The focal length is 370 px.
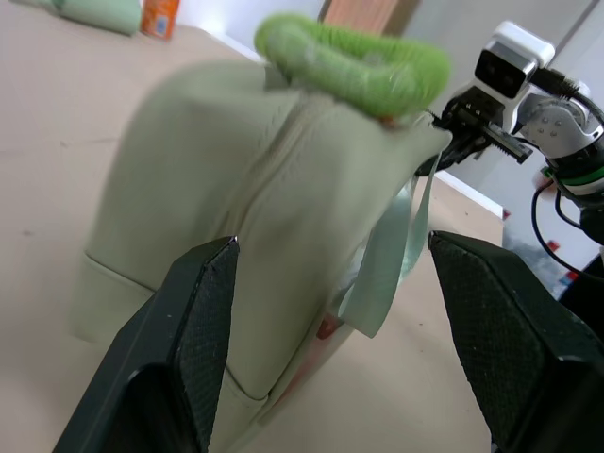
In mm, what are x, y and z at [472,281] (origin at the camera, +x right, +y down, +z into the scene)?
(36, 12, 79)

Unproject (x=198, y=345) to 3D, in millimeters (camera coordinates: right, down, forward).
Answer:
(-19, 22, 67)

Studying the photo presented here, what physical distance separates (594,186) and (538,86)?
13.4 centimetres

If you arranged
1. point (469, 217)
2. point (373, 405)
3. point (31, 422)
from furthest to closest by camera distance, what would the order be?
point (469, 217) → point (373, 405) → point (31, 422)

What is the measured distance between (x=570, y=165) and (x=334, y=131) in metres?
0.359

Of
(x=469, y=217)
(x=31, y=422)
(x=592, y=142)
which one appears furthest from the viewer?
(x=469, y=217)

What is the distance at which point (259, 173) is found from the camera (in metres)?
0.116

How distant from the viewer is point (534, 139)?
36.6cm

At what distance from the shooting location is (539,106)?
341mm

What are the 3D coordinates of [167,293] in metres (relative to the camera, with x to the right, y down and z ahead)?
(-0.026, 0.013, 0.070)

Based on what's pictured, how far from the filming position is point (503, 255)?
3.07 inches

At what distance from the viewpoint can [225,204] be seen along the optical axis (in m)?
0.120

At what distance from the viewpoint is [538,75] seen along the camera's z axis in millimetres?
300

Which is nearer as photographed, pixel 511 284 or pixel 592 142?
pixel 511 284

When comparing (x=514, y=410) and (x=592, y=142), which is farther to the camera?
(x=592, y=142)

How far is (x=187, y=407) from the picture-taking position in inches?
2.43

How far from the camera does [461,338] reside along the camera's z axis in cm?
8.4

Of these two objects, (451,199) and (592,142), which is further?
(451,199)

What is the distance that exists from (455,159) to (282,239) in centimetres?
31.1

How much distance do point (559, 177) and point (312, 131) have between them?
0.377 meters

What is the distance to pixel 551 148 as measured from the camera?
0.364 m

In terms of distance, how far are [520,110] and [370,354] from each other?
27.5 cm
